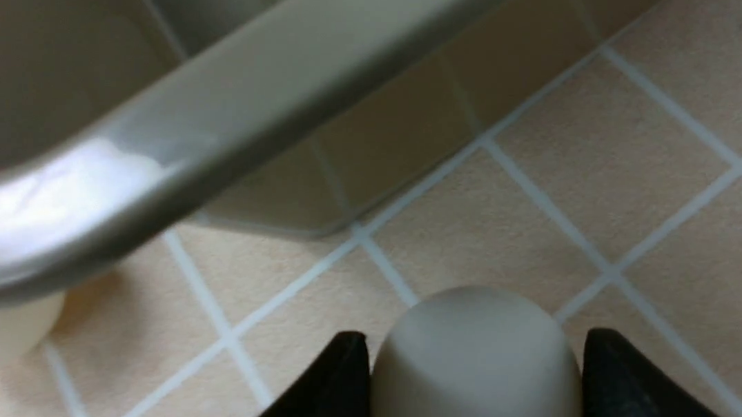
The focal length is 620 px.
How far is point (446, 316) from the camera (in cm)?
11.2
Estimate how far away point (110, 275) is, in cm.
16.2
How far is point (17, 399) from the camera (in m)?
0.154
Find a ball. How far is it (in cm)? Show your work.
Location: (477, 391)
Opposite edges: (373, 369), (578, 369)
Size in the image = 578 - 373 = 205 px
True size: about 3.6 cm
Depth = focal length * true size / size in the image = 620 * 3.6 / 205 = 10.9 cm
